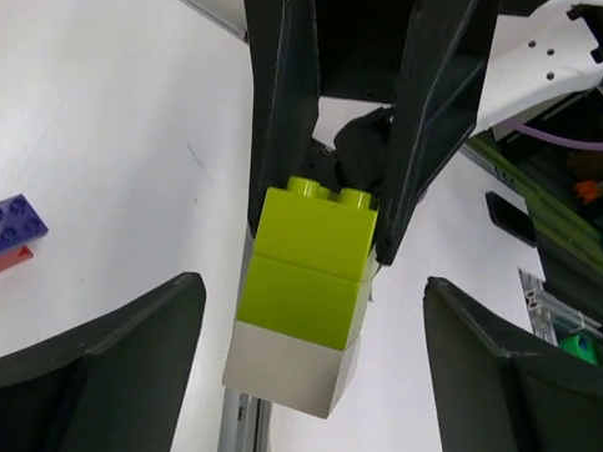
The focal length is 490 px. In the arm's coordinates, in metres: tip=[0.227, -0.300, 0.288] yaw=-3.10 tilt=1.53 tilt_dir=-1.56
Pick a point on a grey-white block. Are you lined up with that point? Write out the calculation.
Grey-white block: at (290, 366)
Spot straight below the gripper: (307, 287)
Gap right in the image: about -0.003 m
Gap up in the image: about -0.025 m
Image right, in the arm's axes = (cos(yaw), sin(yaw)) = (cos(-3.10), sin(-3.10)) = (-0.999, -0.042)
Image up, in the arm's axes = (-sin(yaw), cos(yaw)) = (0.042, -0.999)
Move = gap right * image right + gap up * image up = -0.003 * (-0.999, -0.042) + (-0.025) * (0.042, -0.999) = (0.002, 0.025) m
Target = tip + move = (0.227, -0.300) + (0.002, 0.025) = (0.229, -0.275) m
Length of the move = sqrt(0.002^2 + 0.025^2) = 0.025 m
Lined up (within 0.02 m)? 0.025 >= 0.02, so no
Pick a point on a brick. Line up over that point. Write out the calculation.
Brick: at (315, 254)
Spot straight below the gripper: (307, 287)
Gap right in the image: about -0.009 m
Gap up in the image: about -0.001 m
Image right, in the arm's axes = (cos(yaw), sin(yaw)) = (cos(-3.10), sin(-3.10)) = (-0.999, -0.042)
Image up, in the arm's axes = (-sin(yaw), cos(yaw)) = (0.042, -0.999)
Move = gap right * image right + gap up * image up = -0.009 * (-0.999, -0.042) + (-0.001) * (0.042, -0.999) = (0.009, 0.001) m
Target = tip + move = (0.227, -0.300) + (0.009, 0.001) = (0.236, -0.299) m
Length of the move = sqrt(0.009^2 + 0.001^2) = 0.009 m
Lined up before the move (within 0.02 m)? 0.009 < 0.02, so yes
